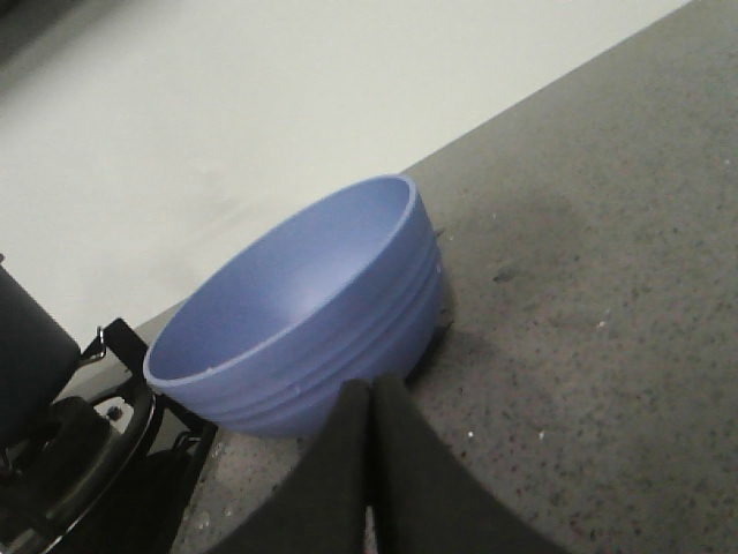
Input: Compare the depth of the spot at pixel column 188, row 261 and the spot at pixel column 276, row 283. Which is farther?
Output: spot at pixel column 188, row 261
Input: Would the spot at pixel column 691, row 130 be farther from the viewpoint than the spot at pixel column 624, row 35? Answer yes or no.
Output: No
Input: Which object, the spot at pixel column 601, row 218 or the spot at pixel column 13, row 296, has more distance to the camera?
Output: spot at pixel column 13, row 296
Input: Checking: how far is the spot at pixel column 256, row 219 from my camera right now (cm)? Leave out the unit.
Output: 60
